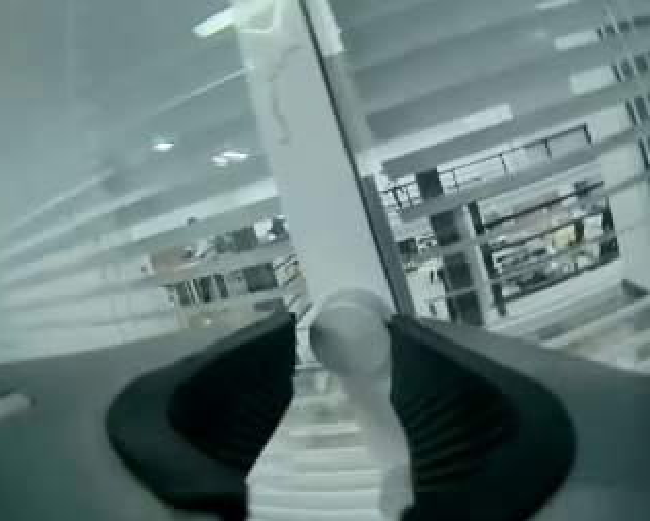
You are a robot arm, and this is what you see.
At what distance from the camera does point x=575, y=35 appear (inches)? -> Point x=575, y=35 sits about 3.7 inches away.
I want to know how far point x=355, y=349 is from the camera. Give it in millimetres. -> The camera is 129 millimetres from point x=355, y=349.
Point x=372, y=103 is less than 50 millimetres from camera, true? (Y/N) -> N.
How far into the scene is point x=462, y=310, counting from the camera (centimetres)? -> Somewhere near 14.2 centimetres.
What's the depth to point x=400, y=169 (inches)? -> 5.0 inches, roughly.
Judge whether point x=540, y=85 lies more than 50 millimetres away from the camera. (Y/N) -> Y.
